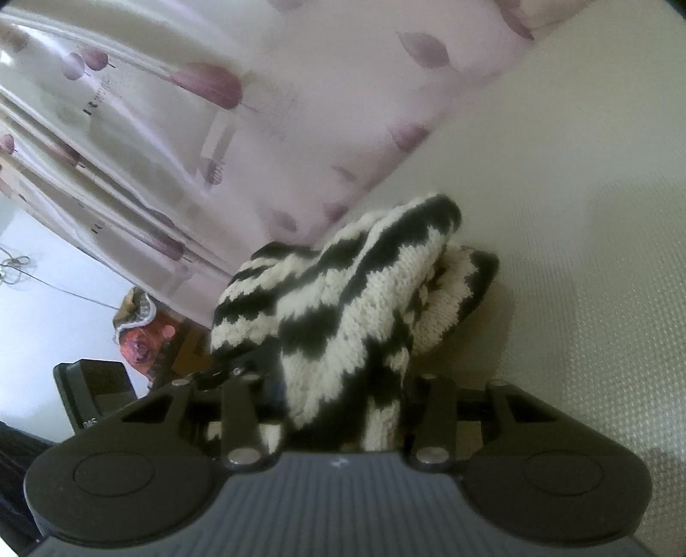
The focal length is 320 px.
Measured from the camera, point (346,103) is 47.5 centimeters away.
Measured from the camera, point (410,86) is 43.3 centimeters away.
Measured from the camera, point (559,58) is 23.4 centimeters away.
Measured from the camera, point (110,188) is 70.8 centimeters away.
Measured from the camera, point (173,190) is 71.3 centimeters away.
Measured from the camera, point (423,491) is 4.9 centimeters away.
